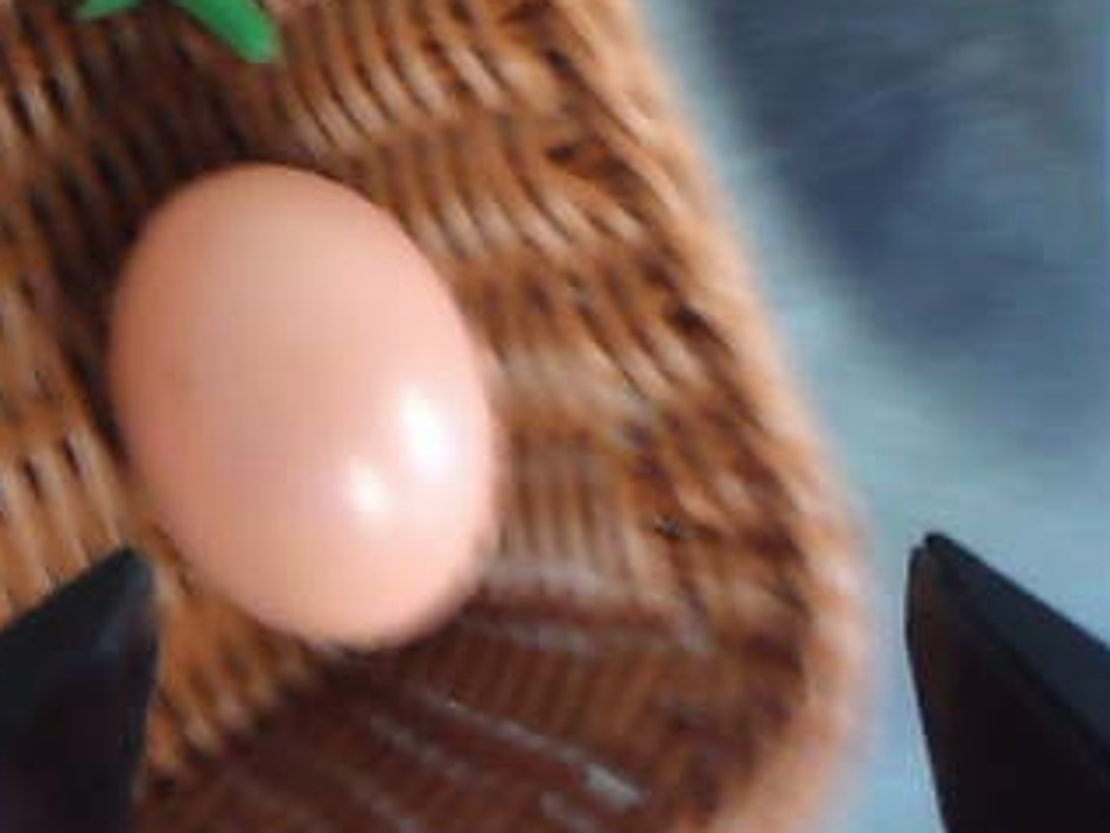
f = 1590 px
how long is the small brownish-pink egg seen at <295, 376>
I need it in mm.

The longest side of the small brownish-pink egg seen at <295, 376> is approximately 62 mm.

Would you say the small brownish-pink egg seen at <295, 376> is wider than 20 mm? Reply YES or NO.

YES

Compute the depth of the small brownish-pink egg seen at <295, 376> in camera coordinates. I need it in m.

The estimated depth of the small brownish-pink egg seen at <295, 376> from the camera is 0.186 m.

